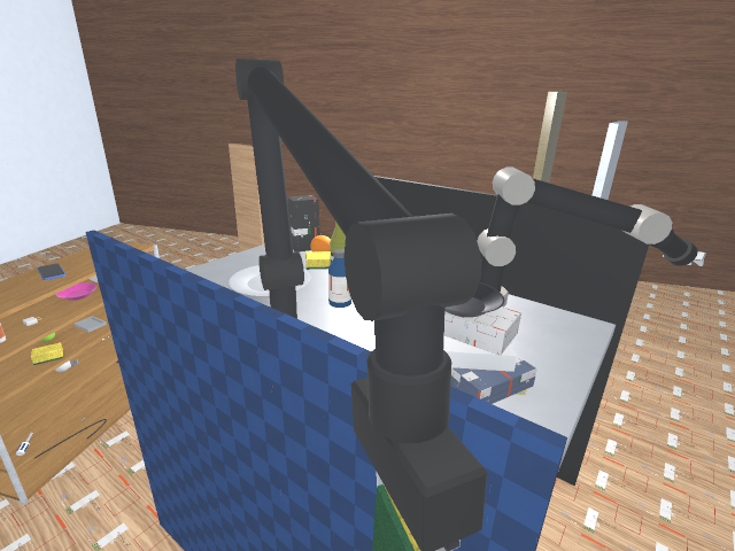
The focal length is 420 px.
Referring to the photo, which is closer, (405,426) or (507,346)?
(405,426)

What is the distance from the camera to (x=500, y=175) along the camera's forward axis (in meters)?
0.976

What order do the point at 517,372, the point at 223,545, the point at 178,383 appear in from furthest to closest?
the point at 223,545 → the point at 178,383 → the point at 517,372

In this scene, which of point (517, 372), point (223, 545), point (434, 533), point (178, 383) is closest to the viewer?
point (434, 533)

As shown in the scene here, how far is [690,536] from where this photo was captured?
56.15 inches

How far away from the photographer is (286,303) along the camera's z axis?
77.0 centimetres

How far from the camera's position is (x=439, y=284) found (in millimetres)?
255

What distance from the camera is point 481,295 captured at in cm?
80.6

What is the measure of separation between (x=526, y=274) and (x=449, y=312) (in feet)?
2.692

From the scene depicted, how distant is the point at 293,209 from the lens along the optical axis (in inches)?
52.52

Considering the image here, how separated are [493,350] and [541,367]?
175mm

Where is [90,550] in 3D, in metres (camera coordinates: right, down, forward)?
(-0.885, 0.877, 1.336)

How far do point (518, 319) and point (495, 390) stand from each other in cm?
14.1

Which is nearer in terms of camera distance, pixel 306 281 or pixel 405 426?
pixel 405 426

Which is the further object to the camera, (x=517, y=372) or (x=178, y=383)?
(x=178, y=383)

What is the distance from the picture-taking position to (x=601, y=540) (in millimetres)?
1408

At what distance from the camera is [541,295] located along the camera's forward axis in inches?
57.10

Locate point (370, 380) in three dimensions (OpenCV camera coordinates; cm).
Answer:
(0.2, 7.5, 29.8)

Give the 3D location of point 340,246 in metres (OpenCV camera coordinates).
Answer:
(-0.068, -0.073, 1.051)

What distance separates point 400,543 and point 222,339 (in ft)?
1.749

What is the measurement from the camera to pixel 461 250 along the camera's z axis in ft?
0.849

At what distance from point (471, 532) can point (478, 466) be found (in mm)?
51

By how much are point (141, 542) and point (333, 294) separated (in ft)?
3.612
